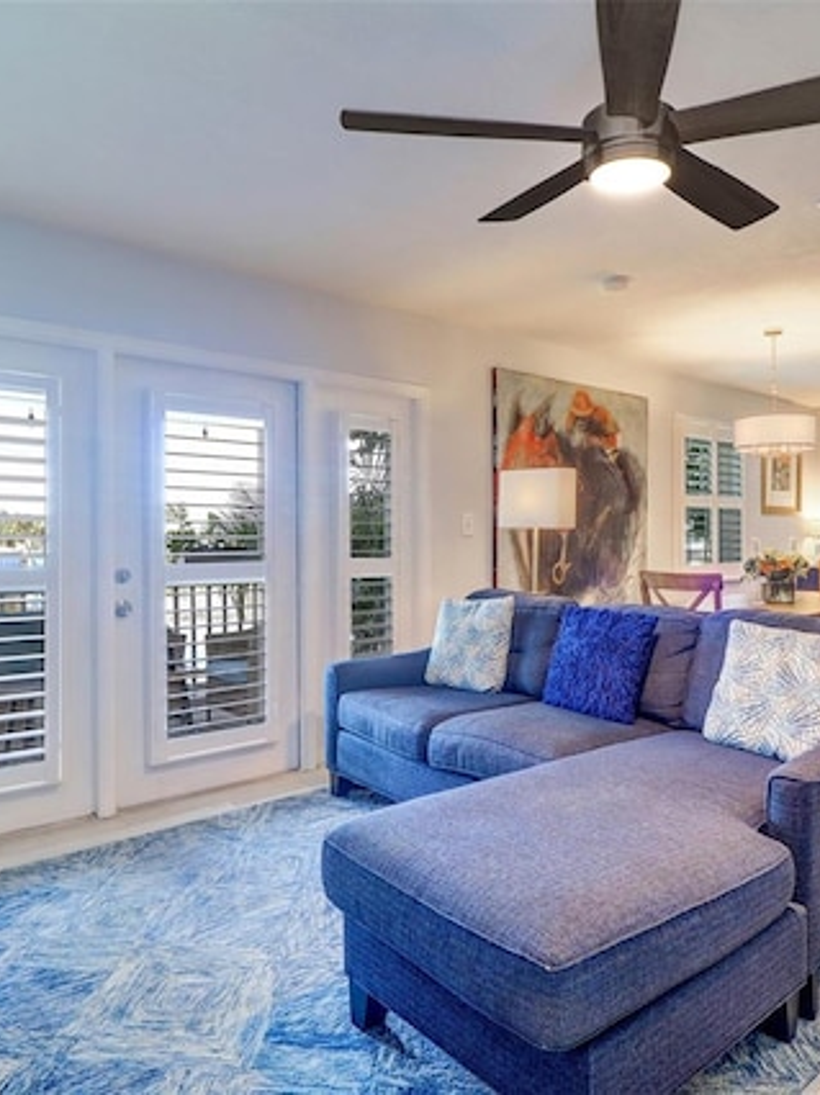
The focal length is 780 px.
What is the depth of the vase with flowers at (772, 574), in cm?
422.3
